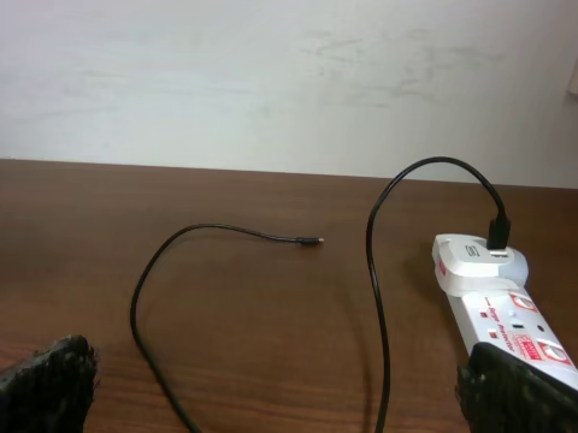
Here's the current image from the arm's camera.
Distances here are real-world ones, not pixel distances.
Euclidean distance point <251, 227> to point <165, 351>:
8 inches
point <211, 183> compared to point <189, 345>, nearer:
Point <189, 345>
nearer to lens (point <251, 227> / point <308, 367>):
Point <308, 367>
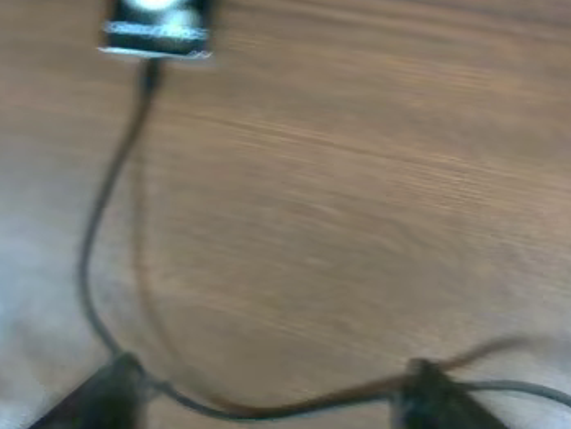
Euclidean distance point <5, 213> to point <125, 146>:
4 inches
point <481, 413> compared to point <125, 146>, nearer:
Point <481, 413>
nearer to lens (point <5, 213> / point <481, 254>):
Point <481, 254>
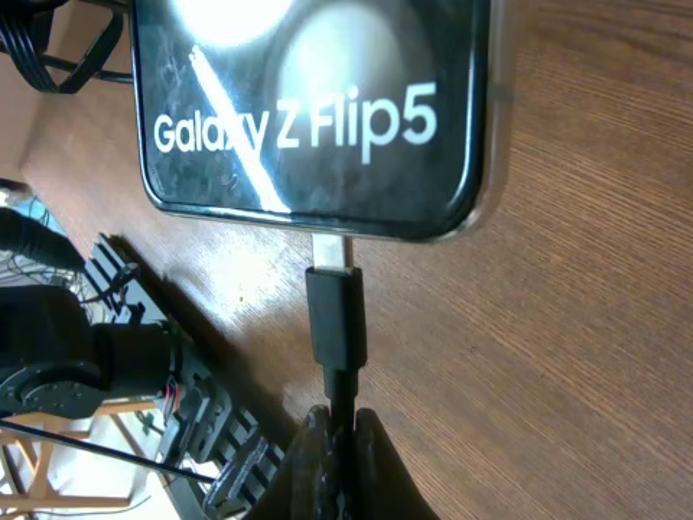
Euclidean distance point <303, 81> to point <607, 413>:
10 inches
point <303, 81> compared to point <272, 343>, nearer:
Point <303, 81>
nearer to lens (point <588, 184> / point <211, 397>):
Point <588, 184>
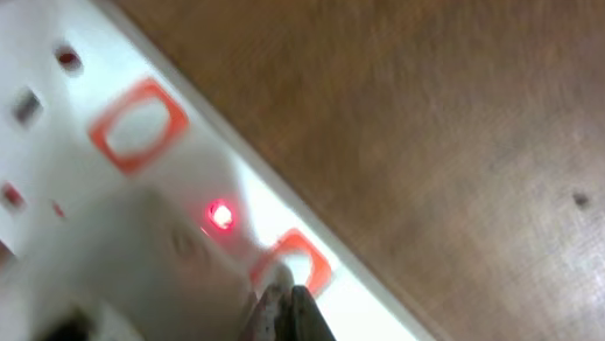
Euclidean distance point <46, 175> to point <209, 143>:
2 inches
